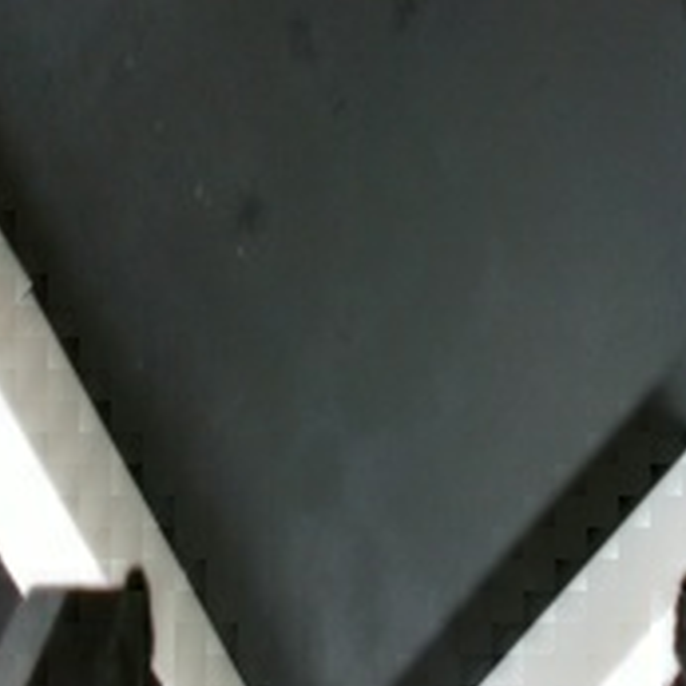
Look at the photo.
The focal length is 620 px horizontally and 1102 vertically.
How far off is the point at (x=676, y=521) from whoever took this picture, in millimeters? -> It's about 195 millimeters away.
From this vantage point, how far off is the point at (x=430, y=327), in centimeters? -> Roughly 19.7 centimeters.
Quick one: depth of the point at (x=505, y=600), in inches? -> The point at (x=505, y=600) sits about 8.5 inches away.
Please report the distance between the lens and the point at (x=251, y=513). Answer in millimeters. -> Somewhere near 208 millimeters.
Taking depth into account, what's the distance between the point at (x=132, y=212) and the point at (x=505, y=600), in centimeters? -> Estimated: 14.1 centimeters.
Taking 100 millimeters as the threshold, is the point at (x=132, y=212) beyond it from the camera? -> Yep
